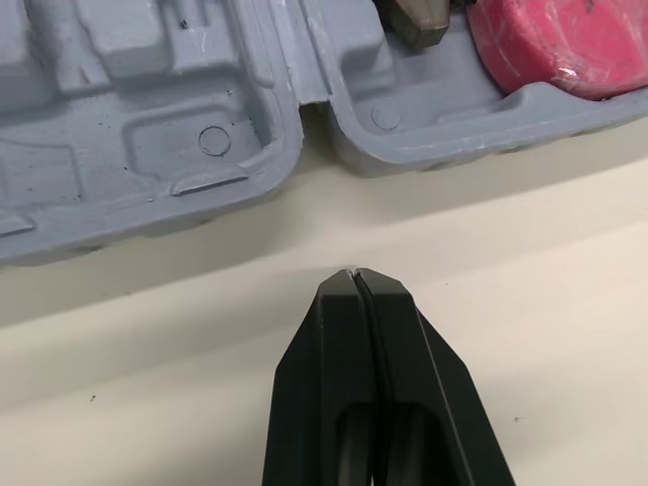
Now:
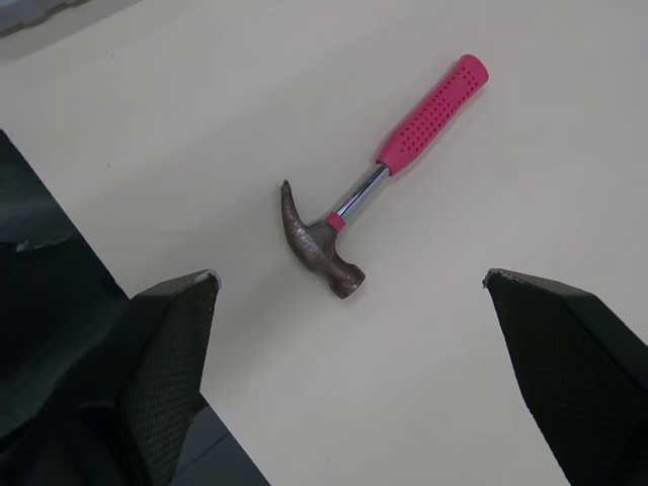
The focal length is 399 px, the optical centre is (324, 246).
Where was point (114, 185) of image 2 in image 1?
out of view
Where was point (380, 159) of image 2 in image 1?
out of view
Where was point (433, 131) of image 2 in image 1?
out of view
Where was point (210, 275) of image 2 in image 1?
on the gripper
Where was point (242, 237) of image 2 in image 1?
out of view
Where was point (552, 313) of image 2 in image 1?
on the gripper
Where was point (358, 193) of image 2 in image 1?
out of view
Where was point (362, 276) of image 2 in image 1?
out of view
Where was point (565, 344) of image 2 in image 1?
on the gripper
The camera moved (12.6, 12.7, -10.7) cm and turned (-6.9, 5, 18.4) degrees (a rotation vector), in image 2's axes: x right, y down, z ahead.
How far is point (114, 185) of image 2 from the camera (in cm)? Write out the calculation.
Match in image 1: out of view, so can't triangulate
Depth by eye ≈ 20.0 cm
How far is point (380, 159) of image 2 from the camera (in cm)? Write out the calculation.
Match in image 1: out of view, so can't triangulate
Depth by eye ≈ 23.6 cm
